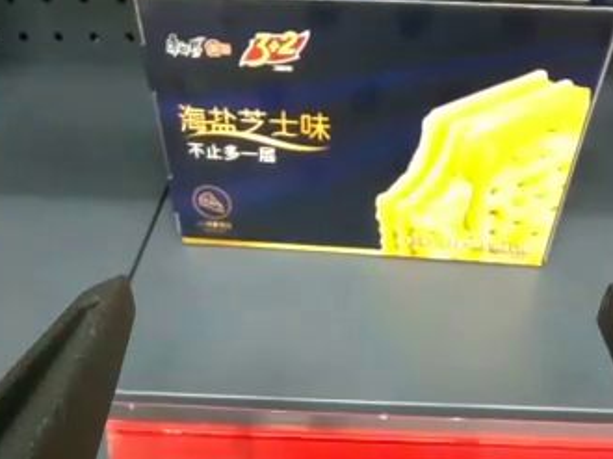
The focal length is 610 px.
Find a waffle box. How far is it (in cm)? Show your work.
Pixel: (374, 104)
Edges: (160, 124), (586, 124)
Size in the image = 586 - 160 = 426 px
Physical size ≈ 16.5 cm
Depth = focal length · physical size / size in the image = 610 · 16.5 / 426 = 23.6 cm
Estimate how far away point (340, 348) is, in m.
0.241
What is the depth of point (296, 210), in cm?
26.7
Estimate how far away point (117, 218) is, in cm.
29.9
